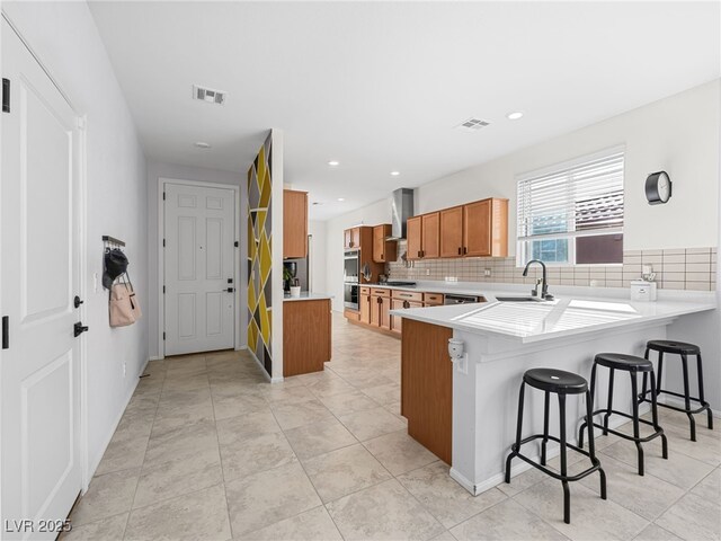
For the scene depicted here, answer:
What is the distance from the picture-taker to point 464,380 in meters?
1.84

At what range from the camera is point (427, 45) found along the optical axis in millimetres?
2219

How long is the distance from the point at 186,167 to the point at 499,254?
453 centimetres

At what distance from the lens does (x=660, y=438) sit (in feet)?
7.70

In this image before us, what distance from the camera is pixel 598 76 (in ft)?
8.48

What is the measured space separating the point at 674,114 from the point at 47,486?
16.0ft

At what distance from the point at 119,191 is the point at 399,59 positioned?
96.9 inches

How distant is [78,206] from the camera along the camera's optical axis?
1767 mm

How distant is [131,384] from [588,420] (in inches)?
146

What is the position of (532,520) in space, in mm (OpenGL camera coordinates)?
(828, -1203, -1598)

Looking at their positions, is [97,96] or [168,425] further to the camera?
[168,425]

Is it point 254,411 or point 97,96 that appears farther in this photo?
point 254,411

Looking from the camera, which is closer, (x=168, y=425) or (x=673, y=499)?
(x=673, y=499)

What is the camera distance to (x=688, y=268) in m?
2.80

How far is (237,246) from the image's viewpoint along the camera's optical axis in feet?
16.2

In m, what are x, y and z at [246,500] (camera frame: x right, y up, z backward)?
(-0.60, -1.21, -1.75)

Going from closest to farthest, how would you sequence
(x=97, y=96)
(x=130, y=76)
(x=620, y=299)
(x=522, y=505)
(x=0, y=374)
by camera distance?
(x=0, y=374)
(x=522, y=505)
(x=97, y=96)
(x=130, y=76)
(x=620, y=299)

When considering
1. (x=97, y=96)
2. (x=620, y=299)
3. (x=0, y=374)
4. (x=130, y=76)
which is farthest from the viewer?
(x=620, y=299)

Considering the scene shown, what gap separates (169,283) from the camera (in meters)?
4.57

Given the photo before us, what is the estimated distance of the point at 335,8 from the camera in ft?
6.22

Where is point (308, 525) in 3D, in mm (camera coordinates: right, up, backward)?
(-248, -1210, -1571)

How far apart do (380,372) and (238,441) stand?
6.40 feet

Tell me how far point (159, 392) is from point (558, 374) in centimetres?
346
